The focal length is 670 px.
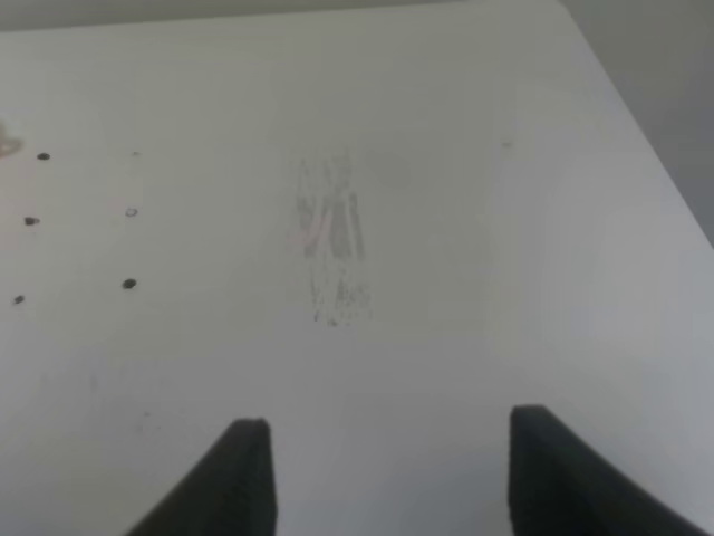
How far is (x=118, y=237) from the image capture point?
18.74 inches

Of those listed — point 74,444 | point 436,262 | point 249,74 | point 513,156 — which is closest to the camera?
point 74,444

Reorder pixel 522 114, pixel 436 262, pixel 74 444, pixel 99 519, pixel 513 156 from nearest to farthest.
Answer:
pixel 99 519, pixel 74 444, pixel 436 262, pixel 513 156, pixel 522 114

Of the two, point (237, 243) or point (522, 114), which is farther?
point (522, 114)

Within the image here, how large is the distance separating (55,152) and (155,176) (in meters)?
0.09

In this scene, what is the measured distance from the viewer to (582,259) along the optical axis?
1.519ft

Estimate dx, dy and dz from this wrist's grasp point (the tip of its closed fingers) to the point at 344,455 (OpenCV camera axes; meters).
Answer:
(-0.011, 0.070, 0.251)

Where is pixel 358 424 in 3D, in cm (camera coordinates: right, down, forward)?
(0.2, 8.7, 38.3)

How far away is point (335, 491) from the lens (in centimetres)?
35.7

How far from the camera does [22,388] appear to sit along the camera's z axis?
399 mm

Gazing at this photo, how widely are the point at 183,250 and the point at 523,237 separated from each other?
0.783 feet

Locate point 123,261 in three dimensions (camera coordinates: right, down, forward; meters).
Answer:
(-0.158, -0.007, 0.461)

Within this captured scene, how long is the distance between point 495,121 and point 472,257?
0.15 meters

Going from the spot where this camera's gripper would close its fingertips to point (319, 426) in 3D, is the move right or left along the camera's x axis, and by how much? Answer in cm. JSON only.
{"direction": "left", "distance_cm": 2.5}

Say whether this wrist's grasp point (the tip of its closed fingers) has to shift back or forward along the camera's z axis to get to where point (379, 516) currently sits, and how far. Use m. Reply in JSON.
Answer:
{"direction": "forward", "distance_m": 0.230}

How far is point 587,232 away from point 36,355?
1.224 feet

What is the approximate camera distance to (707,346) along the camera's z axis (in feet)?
1.37

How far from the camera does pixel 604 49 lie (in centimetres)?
68.0

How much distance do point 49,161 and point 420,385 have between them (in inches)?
13.46

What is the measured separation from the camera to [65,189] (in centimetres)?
50.8

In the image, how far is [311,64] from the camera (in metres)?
0.61

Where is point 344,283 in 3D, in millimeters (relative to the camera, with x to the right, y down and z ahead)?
(-7, 7, 449)

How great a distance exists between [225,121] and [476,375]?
0.997 feet

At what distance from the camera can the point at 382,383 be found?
1.311 ft

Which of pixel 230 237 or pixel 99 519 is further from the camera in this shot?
pixel 230 237

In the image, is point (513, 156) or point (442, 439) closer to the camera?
point (442, 439)

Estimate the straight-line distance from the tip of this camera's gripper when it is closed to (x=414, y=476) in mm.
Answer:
257
